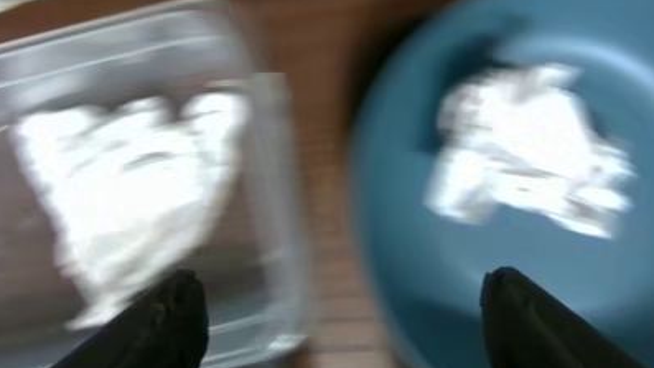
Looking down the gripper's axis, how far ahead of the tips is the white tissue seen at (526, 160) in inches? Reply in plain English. Close to 5.3 inches.
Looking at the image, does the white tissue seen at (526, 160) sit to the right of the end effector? Yes.
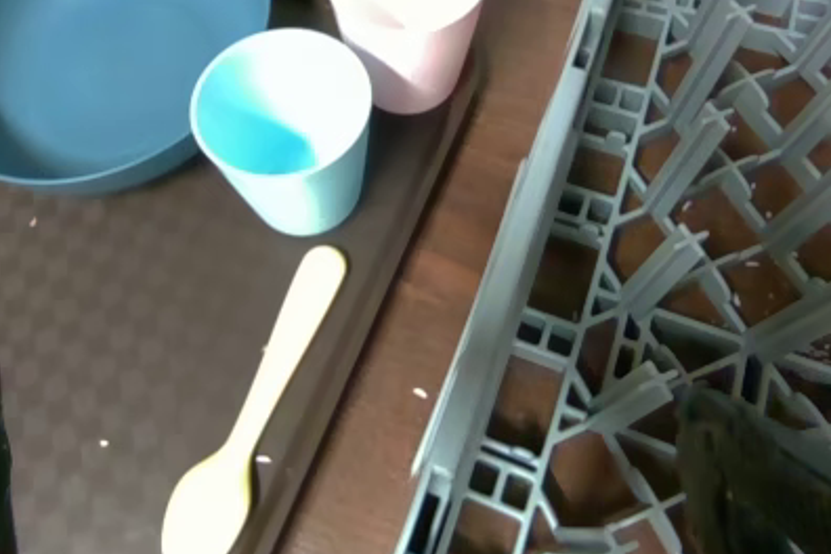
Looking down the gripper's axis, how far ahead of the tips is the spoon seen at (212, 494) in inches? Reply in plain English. Close to 5.6 inches.
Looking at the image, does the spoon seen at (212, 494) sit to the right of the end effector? No.
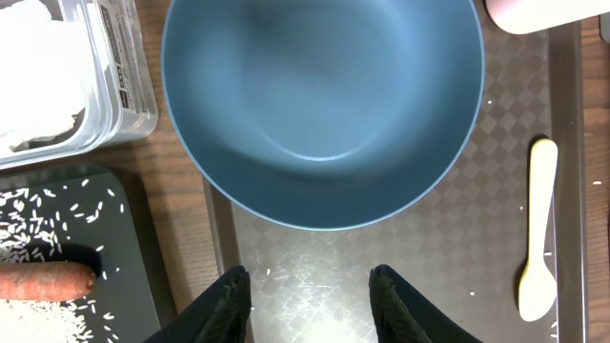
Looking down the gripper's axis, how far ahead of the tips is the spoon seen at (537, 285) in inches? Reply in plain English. Close to 4.9 inches.
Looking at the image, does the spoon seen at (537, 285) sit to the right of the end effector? Yes.
